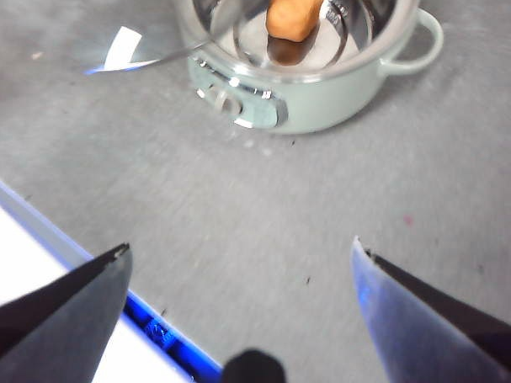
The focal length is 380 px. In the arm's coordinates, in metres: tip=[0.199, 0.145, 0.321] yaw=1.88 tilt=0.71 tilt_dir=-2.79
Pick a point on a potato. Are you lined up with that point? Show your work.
Potato: at (294, 7)
Spot straight below the gripper: (257, 302)
Gap right in the picture ≈ 0.039 m
Gap up in the picture ≈ 0.294 m
Picture right, in the arm's axes = (cos(yaw), sin(yaw)) = (cos(1.88), sin(1.88)) = (-0.304, 0.953)
Picture up, in the arm's axes = (-sin(yaw), cos(yaw)) = (-0.953, -0.304)
Move = gap right * picture right + gap up * picture up = 0.039 * (-0.304, 0.953) + 0.294 * (-0.953, -0.304) = (-0.292, -0.052) m
Goal = tip + move = (0.199, 0.145) + (-0.292, -0.052) = (-0.093, 0.093) m
Distance to move = sqrt((-0.292)^2 + (-0.052)^2) = 0.297 m
Lined up (within 0.02 m)? 0.297 >= 0.02, so no
